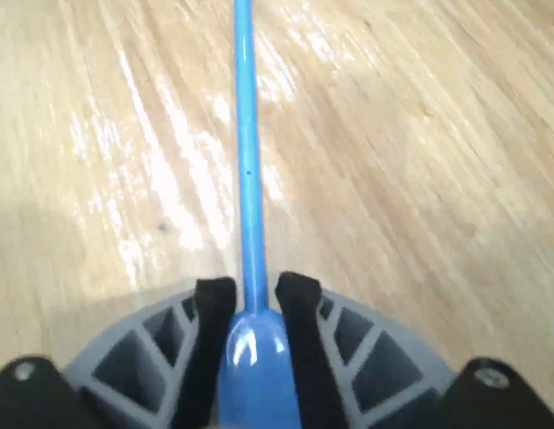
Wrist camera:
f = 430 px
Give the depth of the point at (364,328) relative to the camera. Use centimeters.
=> I'd say 10.0 centimeters.
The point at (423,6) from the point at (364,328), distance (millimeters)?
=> Just about 132 millimeters.
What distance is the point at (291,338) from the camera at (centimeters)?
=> Maybe 9.9 centimeters.
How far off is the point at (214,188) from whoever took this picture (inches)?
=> It's 5.2 inches away.
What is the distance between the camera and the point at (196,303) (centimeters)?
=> 10.4 centimeters or so.
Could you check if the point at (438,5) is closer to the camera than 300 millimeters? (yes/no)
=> Yes
